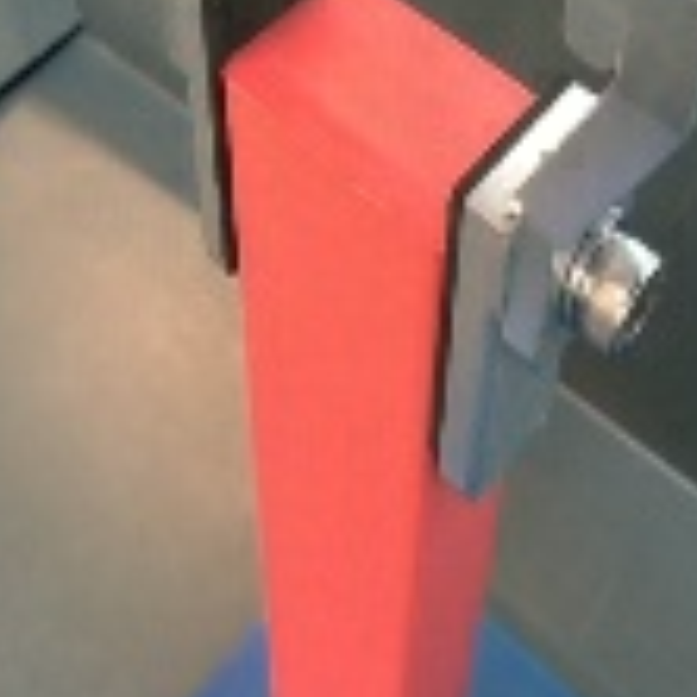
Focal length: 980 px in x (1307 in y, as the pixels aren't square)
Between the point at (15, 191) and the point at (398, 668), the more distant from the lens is the point at (15, 191).
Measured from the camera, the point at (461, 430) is 131 mm away.
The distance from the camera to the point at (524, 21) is 348 mm.
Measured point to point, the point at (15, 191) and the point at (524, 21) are 226 mm apart.
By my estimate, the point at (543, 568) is 340 mm from the camera.
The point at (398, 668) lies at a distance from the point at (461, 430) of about 52 mm.
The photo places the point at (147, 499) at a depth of 352 mm.
